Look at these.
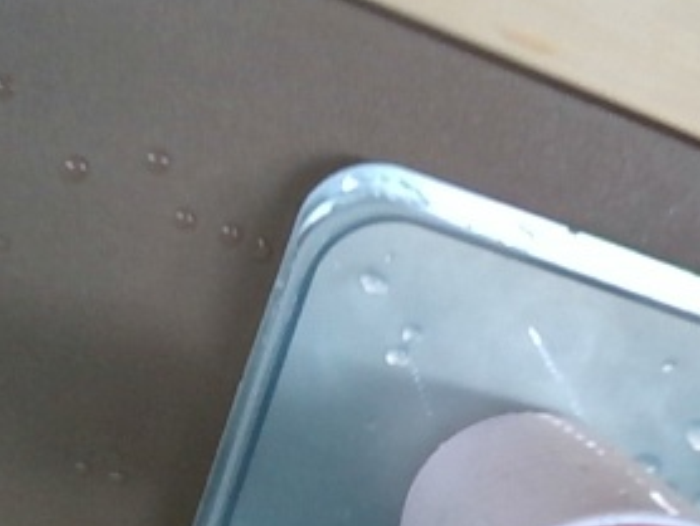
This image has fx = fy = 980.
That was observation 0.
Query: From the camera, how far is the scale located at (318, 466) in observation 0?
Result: 23.3 cm
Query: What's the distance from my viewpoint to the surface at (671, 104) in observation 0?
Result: 24.2 cm
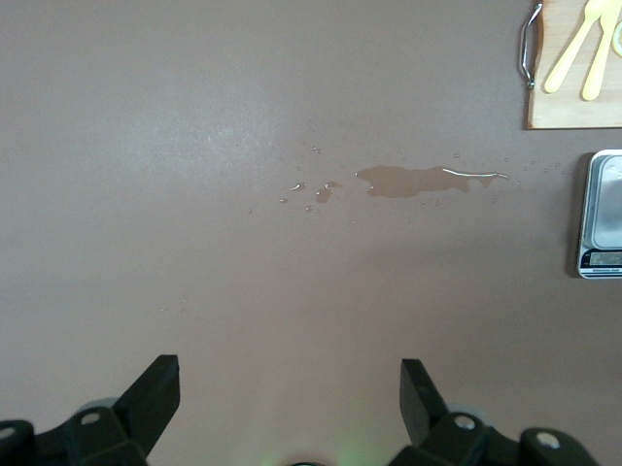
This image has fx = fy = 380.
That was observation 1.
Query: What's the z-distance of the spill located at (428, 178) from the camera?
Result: 59.8 cm
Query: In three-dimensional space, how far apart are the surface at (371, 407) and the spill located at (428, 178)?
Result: 42.0 cm
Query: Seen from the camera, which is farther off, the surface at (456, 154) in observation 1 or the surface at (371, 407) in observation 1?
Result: The surface at (371, 407) in observation 1
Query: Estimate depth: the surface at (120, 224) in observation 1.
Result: 62.6 cm
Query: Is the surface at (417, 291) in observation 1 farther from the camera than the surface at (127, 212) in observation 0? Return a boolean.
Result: True
